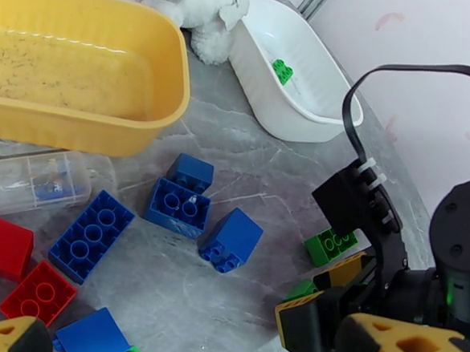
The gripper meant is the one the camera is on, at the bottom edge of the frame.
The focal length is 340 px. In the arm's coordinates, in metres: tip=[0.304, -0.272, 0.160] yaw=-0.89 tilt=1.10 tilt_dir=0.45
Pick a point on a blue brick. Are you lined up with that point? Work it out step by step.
Blue brick: pixel (80, 248)
Where the gripper would land if lowered straight down: (114, 349)
Gap right in the picture ≈ -0.026 m
Gap up in the picture ≈ 0.069 m
Picture right, in the arm's axes = (cos(yaw), sin(yaw)) = (cos(-0.89), sin(-0.89)) = (0.629, -0.777)
Picture up, in the arm's axes = (-sin(yaw), cos(yaw)) = (0.777, 0.629)
Move = gap right × picture right + gap up × picture up = -0.026 × (0.629, -0.777) + 0.069 × (0.777, 0.629) = (0.037, 0.064) m
New position = tip + move = (0.304, -0.272) + (0.037, 0.064) = (0.341, -0.208) m
Length of the move = √(0.037² + 0.064²) = 0.074 m
Lined up (within 0.02 m)? 0.074 ≥ 0.02, so no
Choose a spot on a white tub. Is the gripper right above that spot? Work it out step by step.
White tub: pixel (300, 111)
Where the gripper would land if lowered straight down: (114, 349)
Gap right in the picture ≈ 0.158 m
Gap up in the picture ≈ 0.230 m
Picture right, in the arm's axes = (cos(yaw), sin(yaw)) = (cos(-0.89), sin(-0.89)) = (0.629, -0.777)
Picture up, in the arm's axes = (-sin(yaw), cos(yaw)) = (0.777, 0.629)
Move = gap right × picture right + gap up × picture up = 0.158 × (0.629, -0.777) + 0.230 × (0.777, 0.629) = (0.278, 0.022) m
New position = tip + move = (0.304, -0.272) + (0.278, 0.022) = (0.582, -0.250) m
Length of the move = √(0.278² + 0.022²) = 0.279 m
Lined up (within 0.02 m)? 0.279 ≥ 0.02, so no
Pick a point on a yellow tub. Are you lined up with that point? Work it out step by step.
Yellow tub: pixel (18, 60)
Where the gripper would land if lowered straight down: (114, 349)
Gap right in the picture ≈ -0.128 m
Gap up in the picture ≈ 0.243 m
Picture right, in the arm's axes = (cos(yaw), sin(yaw)) = (cos(-0.89), sin(-0.89)) = (0.629, -0.777)
Picture up, in the arm's axes = (-sin(yaw), cos(yaw)) = (0.777, 0.629)
Move = gap right × picture right + gap up × picture up = -0.128 × (0.629, -0.777) + 0.243 × (0.777, 0.629) = (0.108, 0.252) m
New position = tip + move = (0.304, -0.272) + (0.108, 0.252) = (0.412, -0.020) m
Length of the move = √(0.108² + 0.252²) = 0.274 m
Lined up (within 0.02 m)? 0.274 ≥ 0.02, so no
